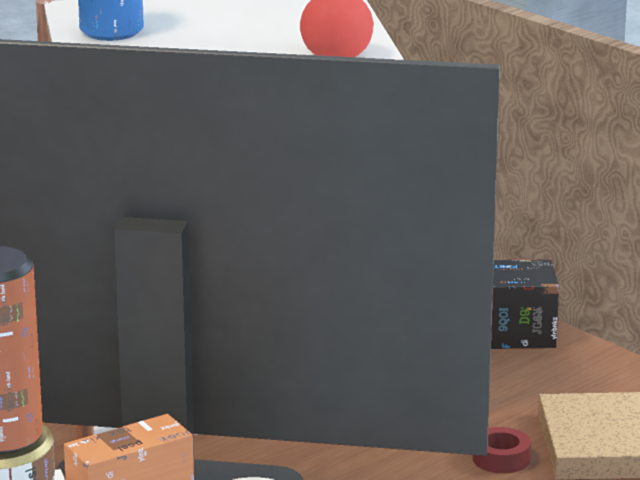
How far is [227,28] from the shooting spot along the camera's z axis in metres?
2.207

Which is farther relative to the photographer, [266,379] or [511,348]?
[511,348]

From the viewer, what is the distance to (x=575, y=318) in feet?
8.658

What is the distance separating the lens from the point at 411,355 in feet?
6.124

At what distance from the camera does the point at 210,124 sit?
1.812 m

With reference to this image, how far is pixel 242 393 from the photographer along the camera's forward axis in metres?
1.905

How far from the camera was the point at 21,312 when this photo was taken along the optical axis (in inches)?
59.42

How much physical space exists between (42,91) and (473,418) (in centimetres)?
44.0

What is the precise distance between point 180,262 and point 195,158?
0.084 meters

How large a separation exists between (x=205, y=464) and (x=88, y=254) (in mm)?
259

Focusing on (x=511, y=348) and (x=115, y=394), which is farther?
(x=511, y=348)

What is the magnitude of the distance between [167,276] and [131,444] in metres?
0.207

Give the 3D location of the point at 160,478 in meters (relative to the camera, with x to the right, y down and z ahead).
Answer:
(-0.118, 0.176, 1.688)

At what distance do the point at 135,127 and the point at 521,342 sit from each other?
58.8 cm

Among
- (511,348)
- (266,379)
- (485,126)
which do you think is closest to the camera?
(485,126)

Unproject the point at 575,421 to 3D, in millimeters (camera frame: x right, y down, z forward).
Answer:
(232, 164, 2075)

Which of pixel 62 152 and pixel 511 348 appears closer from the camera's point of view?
pixel 62 152

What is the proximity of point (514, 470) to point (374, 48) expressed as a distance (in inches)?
16.54

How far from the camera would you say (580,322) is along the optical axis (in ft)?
8.643

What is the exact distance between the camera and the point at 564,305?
8.683ft

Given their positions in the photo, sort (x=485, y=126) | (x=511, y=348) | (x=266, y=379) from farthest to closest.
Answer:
(x=511, y=348)
(x=266, y=379)
(x=485, y=126)

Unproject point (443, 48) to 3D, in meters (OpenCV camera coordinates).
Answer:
(0.144, -0.224, 2.679)

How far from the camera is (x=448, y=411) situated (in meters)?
1.882
